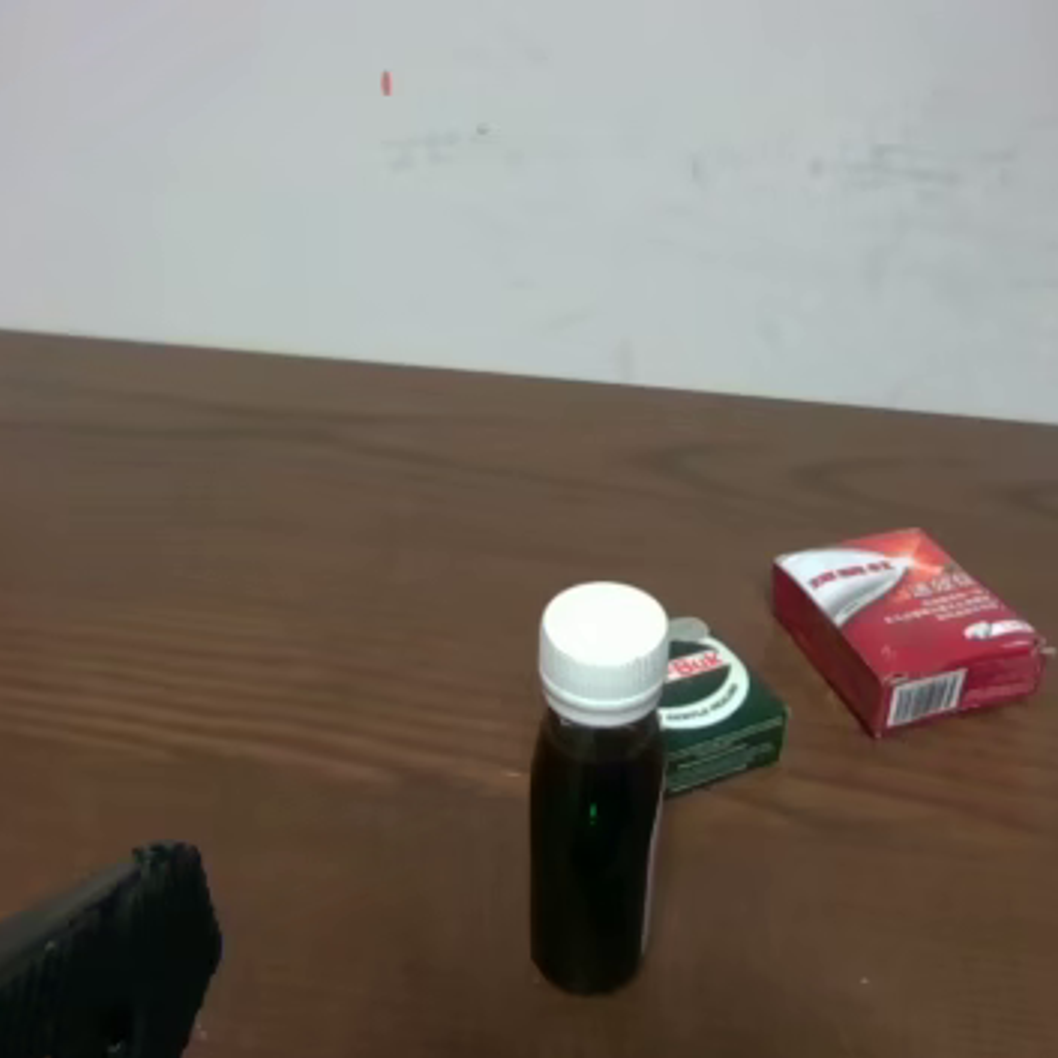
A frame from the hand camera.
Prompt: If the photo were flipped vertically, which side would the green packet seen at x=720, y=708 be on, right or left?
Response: right

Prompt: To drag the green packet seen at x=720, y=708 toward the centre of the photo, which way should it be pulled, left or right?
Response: left

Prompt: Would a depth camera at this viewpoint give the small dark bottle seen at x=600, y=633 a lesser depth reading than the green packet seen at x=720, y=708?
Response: yes

